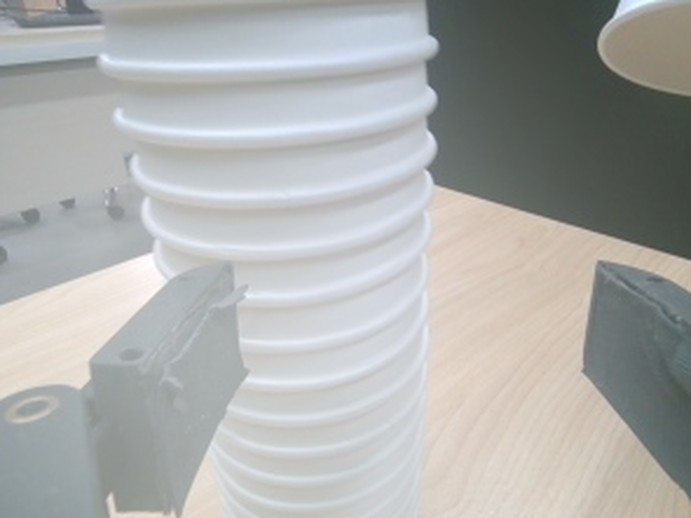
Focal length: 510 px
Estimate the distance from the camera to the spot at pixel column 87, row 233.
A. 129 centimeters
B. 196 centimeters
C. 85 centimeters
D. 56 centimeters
B.
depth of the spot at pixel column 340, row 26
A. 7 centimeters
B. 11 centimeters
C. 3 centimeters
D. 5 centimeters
B.
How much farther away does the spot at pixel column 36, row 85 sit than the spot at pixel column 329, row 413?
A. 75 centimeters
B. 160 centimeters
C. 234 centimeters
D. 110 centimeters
D.
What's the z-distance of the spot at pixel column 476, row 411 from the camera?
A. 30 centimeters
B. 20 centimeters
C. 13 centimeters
A.
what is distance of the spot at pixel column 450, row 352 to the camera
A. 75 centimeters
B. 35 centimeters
B.
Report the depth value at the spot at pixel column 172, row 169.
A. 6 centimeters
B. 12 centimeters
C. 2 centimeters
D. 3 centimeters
B.
